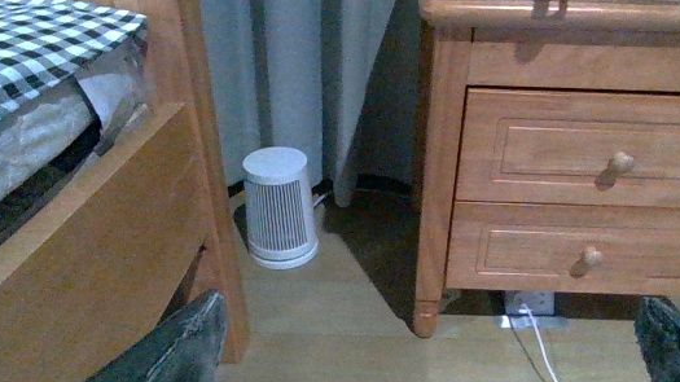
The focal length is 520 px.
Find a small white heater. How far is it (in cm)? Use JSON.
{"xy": [281, 209], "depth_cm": 88.7}
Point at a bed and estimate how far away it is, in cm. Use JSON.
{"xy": [47, 56], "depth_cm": 36.6}
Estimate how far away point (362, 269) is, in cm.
95.4
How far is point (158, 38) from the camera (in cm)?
49.3
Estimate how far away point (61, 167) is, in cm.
40.2
